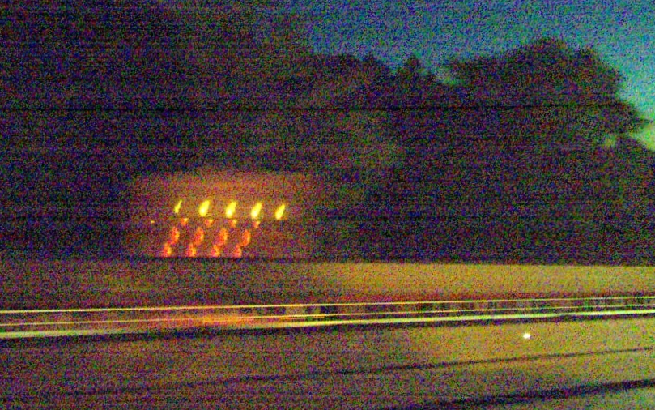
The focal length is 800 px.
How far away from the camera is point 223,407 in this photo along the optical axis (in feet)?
10.7

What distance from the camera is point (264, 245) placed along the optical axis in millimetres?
8701

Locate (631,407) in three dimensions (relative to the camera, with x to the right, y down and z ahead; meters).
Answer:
(1.75, 1.16, 5.03)

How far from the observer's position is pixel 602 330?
15.9 ft

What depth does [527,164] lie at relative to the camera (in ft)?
186

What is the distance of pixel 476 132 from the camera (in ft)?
193

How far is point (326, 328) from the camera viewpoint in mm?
3703

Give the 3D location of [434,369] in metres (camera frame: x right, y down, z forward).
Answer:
(0.51, 0.78, 4.02)

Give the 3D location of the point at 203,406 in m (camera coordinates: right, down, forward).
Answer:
(-0.50, 0.79, 3.18)

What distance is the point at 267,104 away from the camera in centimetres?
4283

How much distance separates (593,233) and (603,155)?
8225 millimetres

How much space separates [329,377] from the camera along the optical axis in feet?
11.8

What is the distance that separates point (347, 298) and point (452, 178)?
57.1 m

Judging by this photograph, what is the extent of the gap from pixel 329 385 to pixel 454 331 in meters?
0.80

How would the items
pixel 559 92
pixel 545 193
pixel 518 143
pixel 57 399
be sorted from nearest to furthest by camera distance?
pixel 57 399 < pixel 559 92 < pixel 545 193 < pixel 518 143

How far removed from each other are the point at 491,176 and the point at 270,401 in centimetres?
5662

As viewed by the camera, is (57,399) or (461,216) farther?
(461,216)

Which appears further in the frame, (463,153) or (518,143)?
(518,143)

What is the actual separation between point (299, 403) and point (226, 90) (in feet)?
130

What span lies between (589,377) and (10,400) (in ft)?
11.0

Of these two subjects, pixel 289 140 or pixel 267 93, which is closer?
pixel 289 140

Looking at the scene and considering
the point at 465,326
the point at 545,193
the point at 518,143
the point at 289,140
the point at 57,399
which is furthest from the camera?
the point at 518,143

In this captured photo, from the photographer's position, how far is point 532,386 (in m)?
4.54
